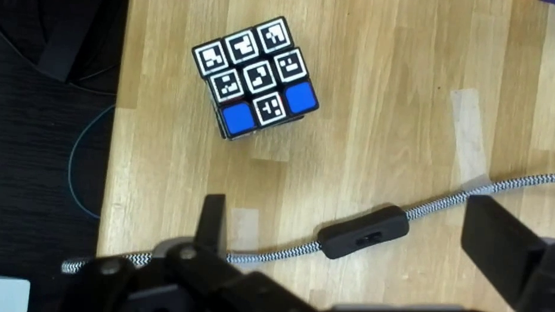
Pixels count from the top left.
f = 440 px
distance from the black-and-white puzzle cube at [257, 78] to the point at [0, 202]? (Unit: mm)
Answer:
987mm.
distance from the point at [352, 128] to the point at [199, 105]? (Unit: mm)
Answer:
106mm.
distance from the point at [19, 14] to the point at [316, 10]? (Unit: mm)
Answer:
956mm.
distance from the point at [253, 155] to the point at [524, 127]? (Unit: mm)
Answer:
190mm.
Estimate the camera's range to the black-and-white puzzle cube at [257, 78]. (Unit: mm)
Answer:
242mm.
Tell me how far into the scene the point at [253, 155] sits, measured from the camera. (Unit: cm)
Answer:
29.8cm.
